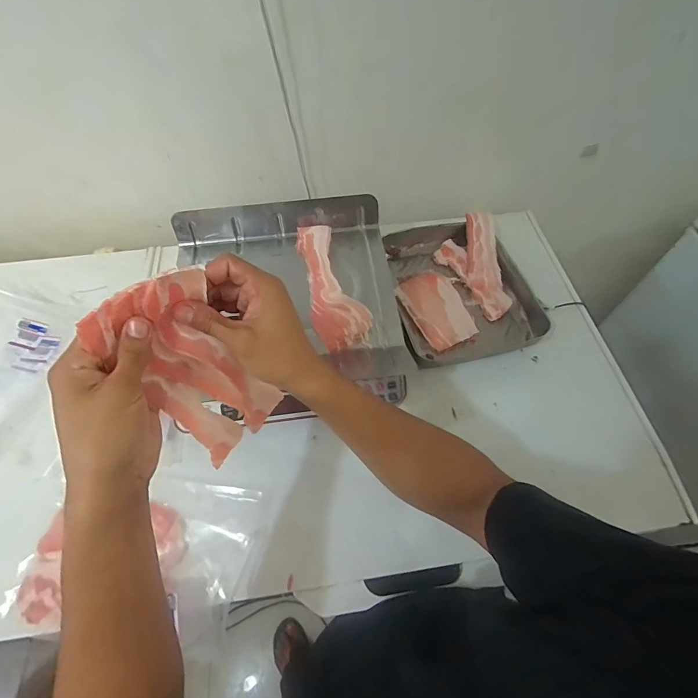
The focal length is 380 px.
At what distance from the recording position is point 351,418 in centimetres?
37.3

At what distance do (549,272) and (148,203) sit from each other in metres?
0.827

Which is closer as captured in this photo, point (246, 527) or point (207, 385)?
point (207, 385)

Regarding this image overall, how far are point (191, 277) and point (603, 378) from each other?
63.4 cm

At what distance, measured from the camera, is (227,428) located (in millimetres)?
435

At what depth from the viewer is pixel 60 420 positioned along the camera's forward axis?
0.281m

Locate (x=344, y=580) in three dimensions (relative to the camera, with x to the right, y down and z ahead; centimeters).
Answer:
(-0.5, 30.9, 51.7)

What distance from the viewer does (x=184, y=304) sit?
0.329m

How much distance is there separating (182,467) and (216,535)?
11.6 cm

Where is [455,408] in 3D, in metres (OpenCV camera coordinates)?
(0.172, 0.095, 0.611)

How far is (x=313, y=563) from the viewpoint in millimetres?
530

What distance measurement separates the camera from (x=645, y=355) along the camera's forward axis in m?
1.050

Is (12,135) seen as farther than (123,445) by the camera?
Yes

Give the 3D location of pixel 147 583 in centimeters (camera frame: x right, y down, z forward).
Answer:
(-16.0, 18.6, 31.0)

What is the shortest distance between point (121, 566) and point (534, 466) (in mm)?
537

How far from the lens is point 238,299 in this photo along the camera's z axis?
14.14 inches

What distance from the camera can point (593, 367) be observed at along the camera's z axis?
2.047ft

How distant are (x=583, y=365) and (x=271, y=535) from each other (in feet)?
1.843

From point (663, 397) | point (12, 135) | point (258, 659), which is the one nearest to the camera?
point (12, 135)

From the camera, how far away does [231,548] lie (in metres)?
0.524

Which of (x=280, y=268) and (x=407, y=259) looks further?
(x=407, y=259)

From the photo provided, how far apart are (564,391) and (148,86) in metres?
0.856

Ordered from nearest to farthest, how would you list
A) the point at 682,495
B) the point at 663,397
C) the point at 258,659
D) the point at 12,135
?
the point at 682,495 → the point at 12,135 → the point at 663,397 → the point at 258,659
